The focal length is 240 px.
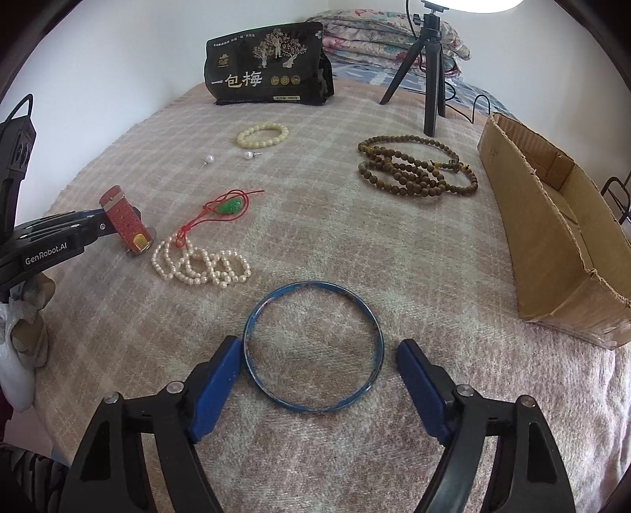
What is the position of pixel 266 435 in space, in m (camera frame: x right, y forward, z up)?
(-0.023, 0.091, -0.073)

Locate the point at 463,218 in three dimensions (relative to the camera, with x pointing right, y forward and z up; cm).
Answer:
(11.5, 16.3, 4.4)

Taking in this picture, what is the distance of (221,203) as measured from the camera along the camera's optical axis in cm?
17.0

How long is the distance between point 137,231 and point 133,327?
0.065m

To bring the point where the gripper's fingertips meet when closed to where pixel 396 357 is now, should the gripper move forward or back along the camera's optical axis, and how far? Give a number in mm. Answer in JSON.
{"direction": "back", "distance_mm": 19}

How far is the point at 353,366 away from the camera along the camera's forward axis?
109 mm

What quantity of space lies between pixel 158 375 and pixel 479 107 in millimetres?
912

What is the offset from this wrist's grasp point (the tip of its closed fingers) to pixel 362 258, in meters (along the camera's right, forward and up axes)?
(0.026, 0.014, 0.046)

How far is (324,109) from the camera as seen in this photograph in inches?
11.65

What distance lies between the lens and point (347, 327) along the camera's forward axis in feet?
0.394

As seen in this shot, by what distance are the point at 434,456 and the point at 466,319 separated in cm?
7.7

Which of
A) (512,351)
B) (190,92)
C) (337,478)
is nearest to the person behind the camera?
(337,478)

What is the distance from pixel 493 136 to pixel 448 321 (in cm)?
19.9

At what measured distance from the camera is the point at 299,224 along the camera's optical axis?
0.160 meters

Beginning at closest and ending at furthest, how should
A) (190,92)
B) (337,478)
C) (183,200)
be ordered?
(337,478), (183,200), (190,92)

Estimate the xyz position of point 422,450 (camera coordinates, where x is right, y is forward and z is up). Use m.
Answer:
(0.049, 0.083, -0.082)

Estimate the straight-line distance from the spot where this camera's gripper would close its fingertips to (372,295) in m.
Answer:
0.038

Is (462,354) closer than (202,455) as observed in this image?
No

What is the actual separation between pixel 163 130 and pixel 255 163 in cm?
27.0

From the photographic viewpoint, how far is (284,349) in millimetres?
115

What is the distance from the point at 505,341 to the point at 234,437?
0.512 ft

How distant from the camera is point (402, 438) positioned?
0.088m

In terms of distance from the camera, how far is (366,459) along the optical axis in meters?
0.084

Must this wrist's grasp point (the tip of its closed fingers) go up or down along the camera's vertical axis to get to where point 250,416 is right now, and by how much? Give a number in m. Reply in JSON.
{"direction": "down", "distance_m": 0.030}

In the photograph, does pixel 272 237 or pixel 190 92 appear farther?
pixel 190 92

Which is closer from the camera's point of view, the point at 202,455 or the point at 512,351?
the point at 202,455

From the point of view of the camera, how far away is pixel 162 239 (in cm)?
15.9
